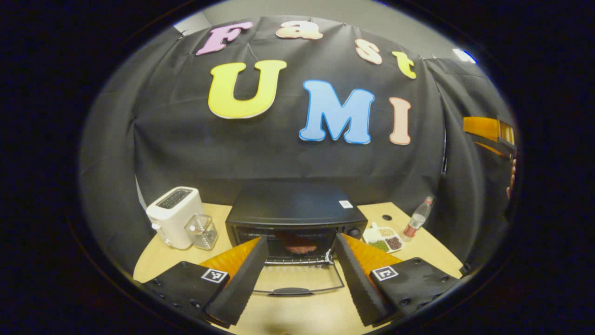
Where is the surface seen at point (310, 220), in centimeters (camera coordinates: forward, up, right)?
(31.0, -12.5, 2.7)

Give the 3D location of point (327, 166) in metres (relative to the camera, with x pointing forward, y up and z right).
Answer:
(0.656, 0.021, 0.133)

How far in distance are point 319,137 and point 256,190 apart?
355 millimetres

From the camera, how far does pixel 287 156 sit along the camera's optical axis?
617 millimetres

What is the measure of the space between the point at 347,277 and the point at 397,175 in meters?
0.844

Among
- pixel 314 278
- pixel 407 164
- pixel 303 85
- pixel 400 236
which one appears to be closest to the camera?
pixel 314 278

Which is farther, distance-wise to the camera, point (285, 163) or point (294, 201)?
point (285, 163)

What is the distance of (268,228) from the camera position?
296 mm

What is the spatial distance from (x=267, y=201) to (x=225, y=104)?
0.471 meters

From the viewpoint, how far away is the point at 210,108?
495 millimetres

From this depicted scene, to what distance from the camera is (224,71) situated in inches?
17.95

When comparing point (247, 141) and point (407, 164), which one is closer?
point (247, 141)

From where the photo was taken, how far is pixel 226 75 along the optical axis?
1.520ft

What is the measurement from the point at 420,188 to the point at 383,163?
0.483 metres

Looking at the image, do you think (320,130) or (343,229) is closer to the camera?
(343,229)

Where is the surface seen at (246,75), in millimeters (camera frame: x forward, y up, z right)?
(486, 467, -222)

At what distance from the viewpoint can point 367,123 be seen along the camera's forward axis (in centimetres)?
62.2

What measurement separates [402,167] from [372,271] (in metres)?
0.868

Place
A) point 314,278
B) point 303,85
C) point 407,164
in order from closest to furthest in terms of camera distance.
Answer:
point 314,278 < point 303,85 < point 407,164

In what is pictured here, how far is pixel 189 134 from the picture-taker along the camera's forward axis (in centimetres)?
51.6

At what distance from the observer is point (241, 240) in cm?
30.9

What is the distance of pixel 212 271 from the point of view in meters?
0.062

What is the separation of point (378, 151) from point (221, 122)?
744 millimetres
